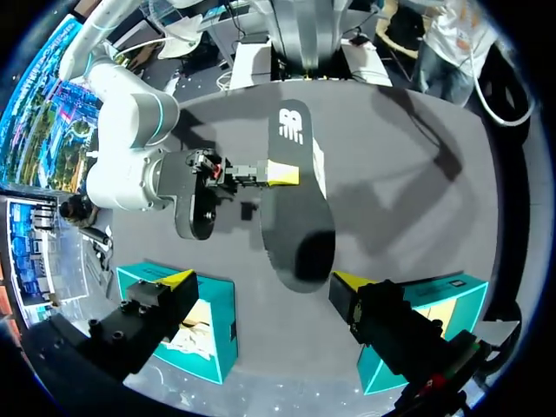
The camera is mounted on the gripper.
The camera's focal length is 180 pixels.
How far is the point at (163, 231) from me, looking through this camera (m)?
0.535
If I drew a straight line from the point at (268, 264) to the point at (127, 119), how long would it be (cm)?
44.7
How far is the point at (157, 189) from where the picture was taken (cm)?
20.6
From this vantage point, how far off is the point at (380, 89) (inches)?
16.5
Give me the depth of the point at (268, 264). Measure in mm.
458
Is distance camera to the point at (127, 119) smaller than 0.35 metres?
Yes
